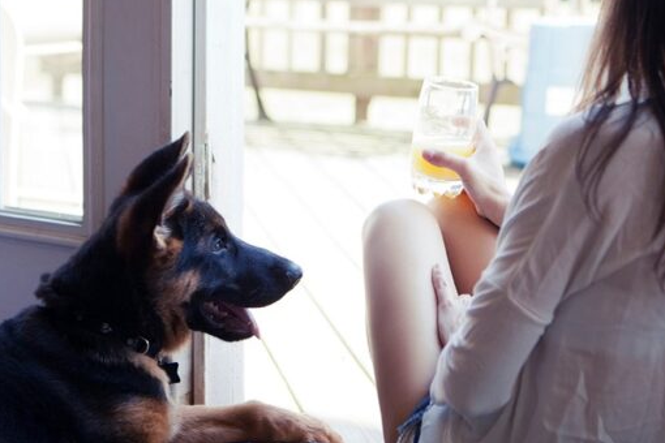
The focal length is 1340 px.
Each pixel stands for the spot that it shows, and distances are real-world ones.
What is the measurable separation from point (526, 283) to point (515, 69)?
188 inches

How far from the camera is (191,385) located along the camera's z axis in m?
2.85

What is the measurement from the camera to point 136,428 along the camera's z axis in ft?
7.50

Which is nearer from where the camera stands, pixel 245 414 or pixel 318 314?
pixel 245 414

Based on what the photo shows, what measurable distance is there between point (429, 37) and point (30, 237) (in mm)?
4235

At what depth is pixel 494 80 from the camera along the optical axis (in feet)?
21.1

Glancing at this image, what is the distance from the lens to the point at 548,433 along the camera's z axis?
6.24 ft

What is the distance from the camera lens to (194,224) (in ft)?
7.90

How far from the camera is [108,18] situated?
2725mm

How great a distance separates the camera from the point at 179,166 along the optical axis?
2.15 meters

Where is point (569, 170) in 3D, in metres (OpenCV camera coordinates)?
(0.32, -0.07, 1.81)

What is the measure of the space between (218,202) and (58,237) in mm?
362

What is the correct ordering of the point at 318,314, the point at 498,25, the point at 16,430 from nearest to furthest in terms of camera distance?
1. the point at 16,430
2. the point at 318,314
3. the point at 498,25

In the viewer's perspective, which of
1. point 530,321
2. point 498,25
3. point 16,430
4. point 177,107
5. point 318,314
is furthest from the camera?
point 498,25

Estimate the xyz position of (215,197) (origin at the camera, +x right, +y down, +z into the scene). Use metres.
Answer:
(-0.24, -0.05, 2.77)

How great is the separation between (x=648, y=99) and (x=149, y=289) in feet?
3.13

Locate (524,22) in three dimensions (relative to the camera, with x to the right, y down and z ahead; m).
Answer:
(0.96, -0.99, 6.70)

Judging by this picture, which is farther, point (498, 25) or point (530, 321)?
point (498, 25)

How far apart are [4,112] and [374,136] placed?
394cm

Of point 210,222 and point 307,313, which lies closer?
point 210,222

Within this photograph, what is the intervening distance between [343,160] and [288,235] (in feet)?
4.77

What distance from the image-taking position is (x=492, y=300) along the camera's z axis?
73.0 inches

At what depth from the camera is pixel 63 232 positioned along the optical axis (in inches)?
112
